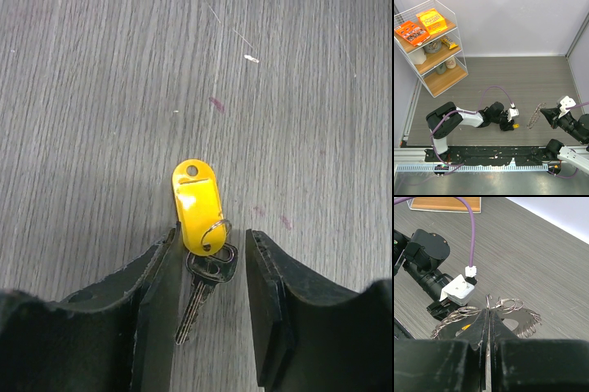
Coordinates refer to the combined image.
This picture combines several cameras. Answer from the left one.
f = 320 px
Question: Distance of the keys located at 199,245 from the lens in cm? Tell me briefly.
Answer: 14.7 cm.

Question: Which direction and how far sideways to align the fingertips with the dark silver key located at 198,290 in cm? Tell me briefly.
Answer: About 0.9 cm to the left.

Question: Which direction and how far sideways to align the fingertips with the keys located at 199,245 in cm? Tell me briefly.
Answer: 0.7 cm to the left or so.

